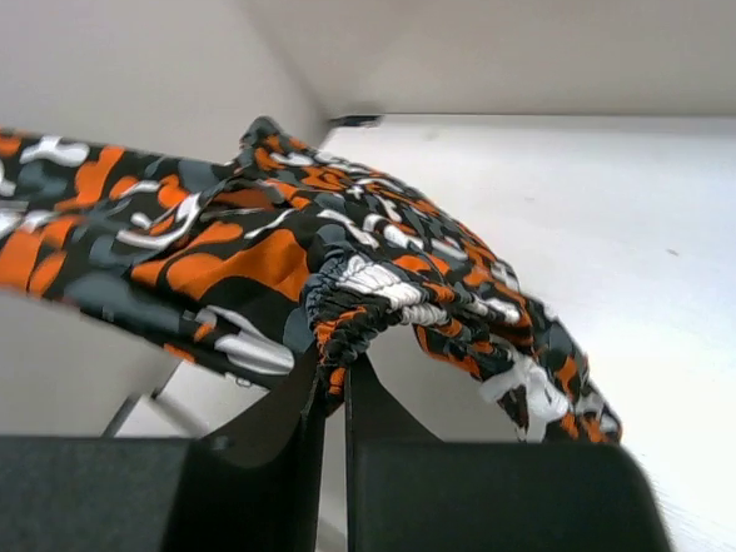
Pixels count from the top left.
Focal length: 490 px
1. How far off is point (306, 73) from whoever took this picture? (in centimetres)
105.5
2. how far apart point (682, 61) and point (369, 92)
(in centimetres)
57.1
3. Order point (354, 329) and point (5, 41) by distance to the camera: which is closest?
point (354, 329)
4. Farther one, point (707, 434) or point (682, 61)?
point (682, 61)
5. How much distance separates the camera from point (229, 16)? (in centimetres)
90.0
